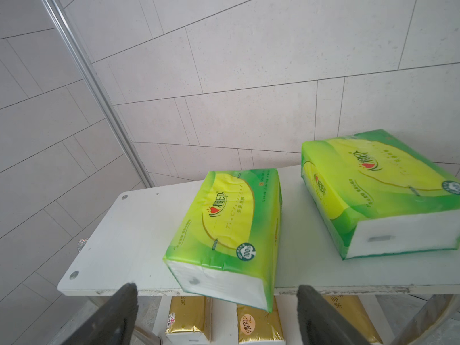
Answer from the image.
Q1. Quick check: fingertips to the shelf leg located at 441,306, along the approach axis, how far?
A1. 7.4 cm.

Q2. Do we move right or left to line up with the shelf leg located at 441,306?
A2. Right.

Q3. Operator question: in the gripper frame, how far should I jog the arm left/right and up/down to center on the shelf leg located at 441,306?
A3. 25.1 cm to the right, 12.2 cm down.

